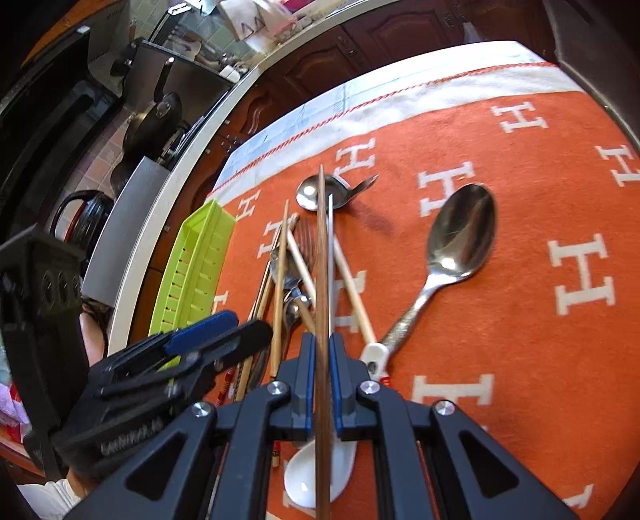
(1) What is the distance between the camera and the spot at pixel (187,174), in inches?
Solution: 18.7 in.
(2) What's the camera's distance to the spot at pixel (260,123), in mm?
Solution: 687 mm.
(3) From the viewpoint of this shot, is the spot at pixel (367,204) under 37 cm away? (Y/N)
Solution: Y.
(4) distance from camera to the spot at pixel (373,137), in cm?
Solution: 22.3 cm.
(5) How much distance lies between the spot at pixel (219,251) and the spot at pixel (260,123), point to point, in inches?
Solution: 24.1 in.
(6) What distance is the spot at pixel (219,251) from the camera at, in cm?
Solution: 30.5 cm.
